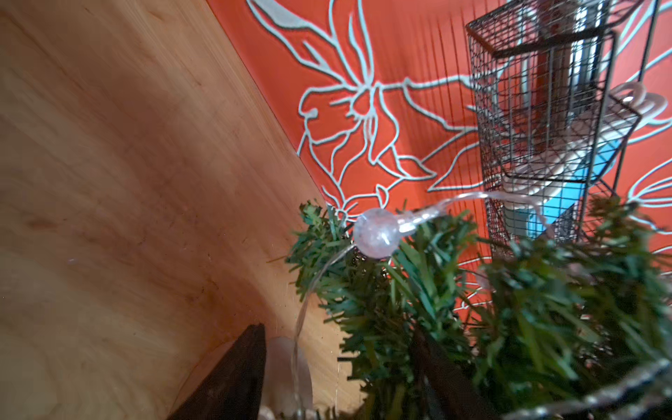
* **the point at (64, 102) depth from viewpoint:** 14.6 cm
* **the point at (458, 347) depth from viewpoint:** 8.8 cm
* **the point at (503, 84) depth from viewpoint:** 31.0 cm
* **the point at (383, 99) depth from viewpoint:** 33.6 cm
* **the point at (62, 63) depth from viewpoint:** 14.9 cm
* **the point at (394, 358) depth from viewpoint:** 9.0 cm
